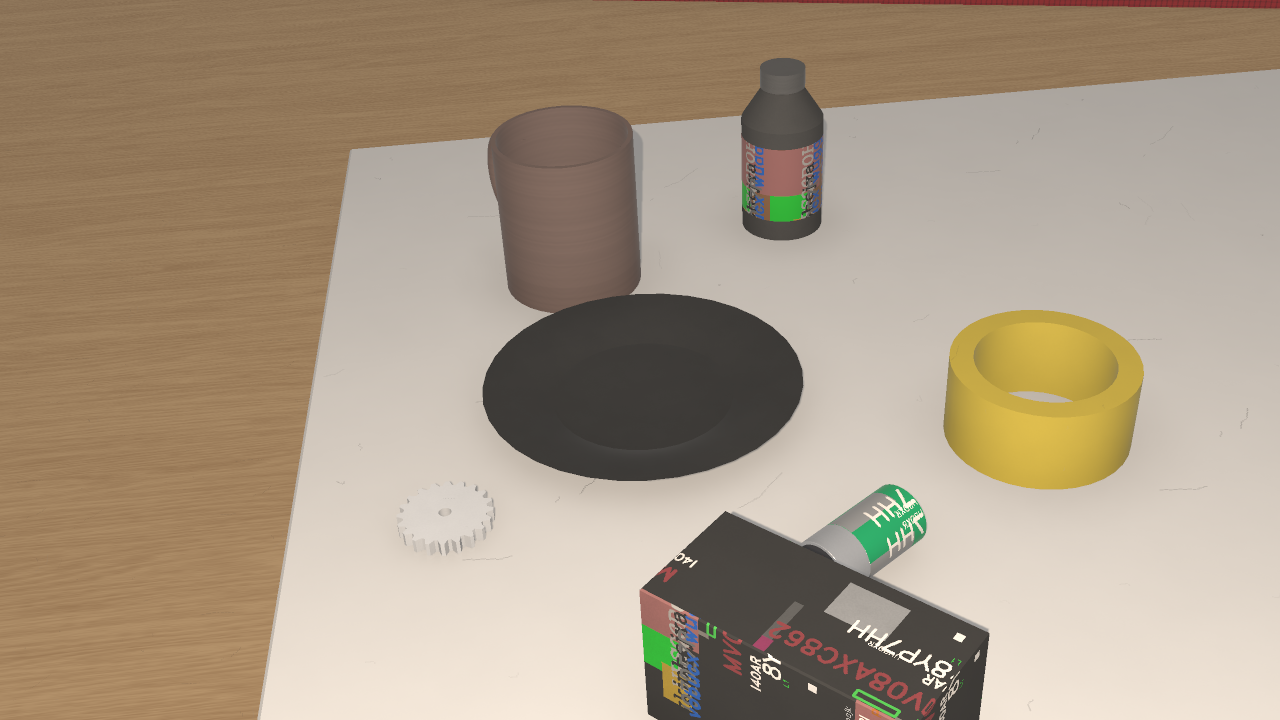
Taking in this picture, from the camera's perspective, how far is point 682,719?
638 millimetres

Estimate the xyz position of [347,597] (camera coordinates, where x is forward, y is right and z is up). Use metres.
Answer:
(0.728, -0.147, -0.119)

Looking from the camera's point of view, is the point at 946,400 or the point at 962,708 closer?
the point at 962,708

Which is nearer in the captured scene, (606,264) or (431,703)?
(431,703)

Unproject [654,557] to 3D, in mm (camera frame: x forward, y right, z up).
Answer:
(740, 7, -101)

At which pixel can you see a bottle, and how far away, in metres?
[782, 155], 0.960 metres

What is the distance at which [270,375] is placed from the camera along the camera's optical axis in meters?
2.323

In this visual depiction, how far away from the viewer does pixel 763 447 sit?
2.658ft

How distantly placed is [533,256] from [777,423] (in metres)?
0.209

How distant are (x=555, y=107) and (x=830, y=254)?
0.686 ft

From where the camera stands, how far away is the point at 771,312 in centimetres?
92.4

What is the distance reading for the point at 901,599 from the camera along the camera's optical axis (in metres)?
0.597

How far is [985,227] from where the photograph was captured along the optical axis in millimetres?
998

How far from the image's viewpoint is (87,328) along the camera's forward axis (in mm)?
2467

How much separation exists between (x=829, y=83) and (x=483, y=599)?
2567 millimetres

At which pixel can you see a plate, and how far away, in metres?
(642,387), 0.856 metres

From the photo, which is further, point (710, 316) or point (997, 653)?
point (710, 316)

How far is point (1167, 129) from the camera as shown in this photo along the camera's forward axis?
110.6 centimetres

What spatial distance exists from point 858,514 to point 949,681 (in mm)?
159
